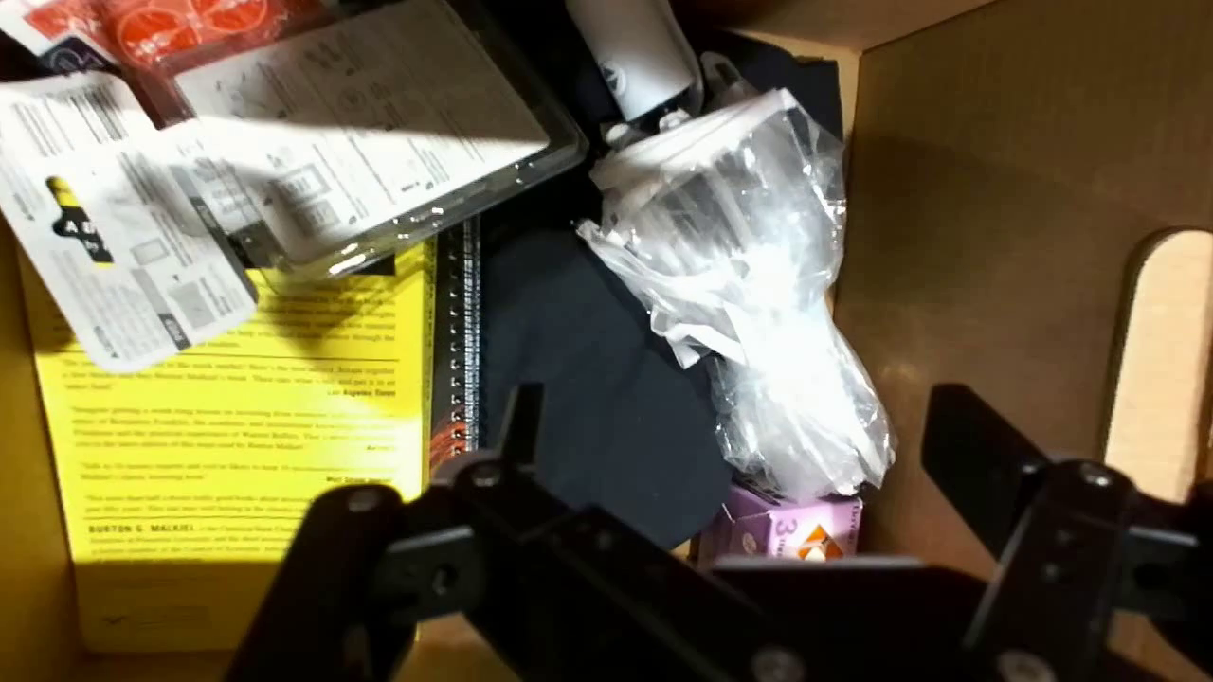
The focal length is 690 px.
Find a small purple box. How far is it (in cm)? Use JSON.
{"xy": [764, 527], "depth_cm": 34.9}
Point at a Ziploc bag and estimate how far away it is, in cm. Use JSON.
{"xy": [717, 238], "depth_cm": 30.8}
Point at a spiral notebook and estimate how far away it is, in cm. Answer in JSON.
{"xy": [457, 273], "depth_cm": 31.0}
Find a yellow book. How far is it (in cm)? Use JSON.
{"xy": [204, 441], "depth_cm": 27.9}
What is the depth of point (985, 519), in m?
0.136
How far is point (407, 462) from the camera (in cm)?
29.7
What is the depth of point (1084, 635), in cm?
7.4
